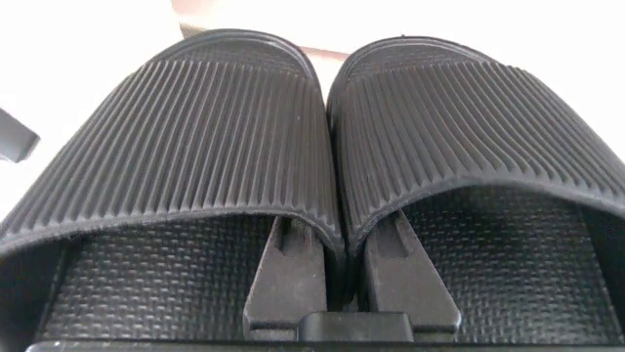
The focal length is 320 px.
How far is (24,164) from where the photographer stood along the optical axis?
0.992ft

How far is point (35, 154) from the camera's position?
0.955ft

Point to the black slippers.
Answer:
(195, 137)

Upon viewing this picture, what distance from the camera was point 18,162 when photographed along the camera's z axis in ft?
0.982
